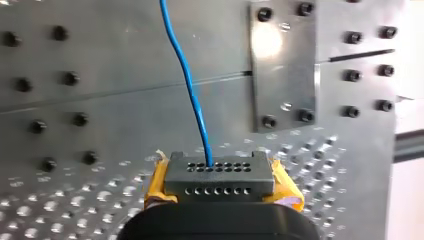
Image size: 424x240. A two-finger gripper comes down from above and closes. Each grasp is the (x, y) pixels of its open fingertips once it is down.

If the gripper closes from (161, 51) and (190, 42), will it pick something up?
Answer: Yes

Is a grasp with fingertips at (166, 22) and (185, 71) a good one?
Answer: No

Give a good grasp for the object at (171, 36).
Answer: [[165, 10], [203, 131]]

